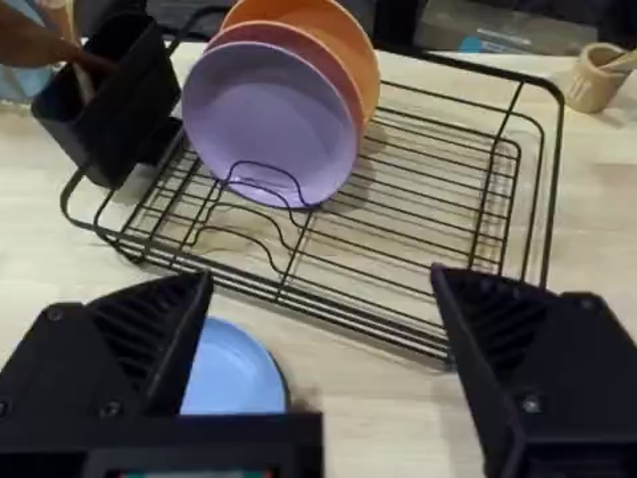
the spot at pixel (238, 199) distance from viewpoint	0.530 meters
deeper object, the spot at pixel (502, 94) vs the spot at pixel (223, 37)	The spot at pixel (502, 94)
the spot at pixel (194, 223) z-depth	0.510 meters
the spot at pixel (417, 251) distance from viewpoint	0.501 meters
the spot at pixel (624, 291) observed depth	0.485 meters
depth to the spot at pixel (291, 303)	0.473 meters
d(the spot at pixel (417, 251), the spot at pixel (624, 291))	0.207 meters
